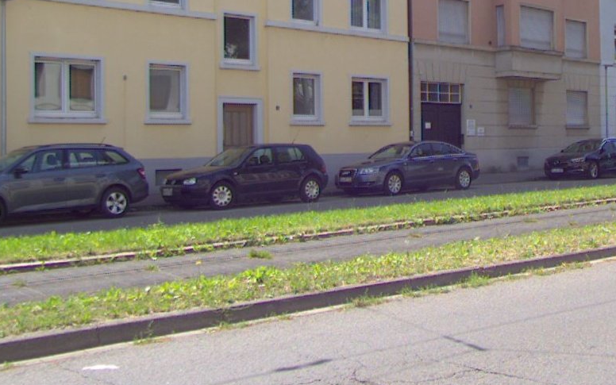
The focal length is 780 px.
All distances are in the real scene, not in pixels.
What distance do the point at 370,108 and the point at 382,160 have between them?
5.98 metres

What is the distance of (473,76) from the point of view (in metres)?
29.9

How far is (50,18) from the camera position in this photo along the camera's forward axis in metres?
19.8

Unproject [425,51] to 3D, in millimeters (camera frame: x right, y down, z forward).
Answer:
(4332, -4974, 28163)

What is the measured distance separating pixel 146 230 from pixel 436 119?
19.7m

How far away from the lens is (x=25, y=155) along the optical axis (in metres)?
15.3

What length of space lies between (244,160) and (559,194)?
7135 mm

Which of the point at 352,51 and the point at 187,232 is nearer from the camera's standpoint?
the point at 187,232

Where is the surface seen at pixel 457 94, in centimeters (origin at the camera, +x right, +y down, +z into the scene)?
(579, -365, 2953)

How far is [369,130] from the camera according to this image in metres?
26.6

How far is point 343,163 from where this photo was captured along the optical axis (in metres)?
21.1

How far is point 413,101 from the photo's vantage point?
27.9 m

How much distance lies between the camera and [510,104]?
31.7 m

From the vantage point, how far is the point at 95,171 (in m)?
16.4

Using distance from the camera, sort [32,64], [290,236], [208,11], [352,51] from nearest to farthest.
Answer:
[290,236] < [32,64] < [208,11] < [352,51]

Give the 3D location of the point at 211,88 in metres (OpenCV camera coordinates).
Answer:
(-2.73, -2.89, 22.82)

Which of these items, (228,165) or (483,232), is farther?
(228,165)

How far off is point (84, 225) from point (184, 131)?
11.9 meters

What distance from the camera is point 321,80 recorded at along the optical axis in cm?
2521

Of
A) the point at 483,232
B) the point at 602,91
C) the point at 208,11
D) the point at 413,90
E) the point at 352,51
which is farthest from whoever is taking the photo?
the point at 602,91

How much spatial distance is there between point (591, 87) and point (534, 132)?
17.0ft

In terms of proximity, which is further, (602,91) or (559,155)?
(602,91)

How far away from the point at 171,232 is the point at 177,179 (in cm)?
733
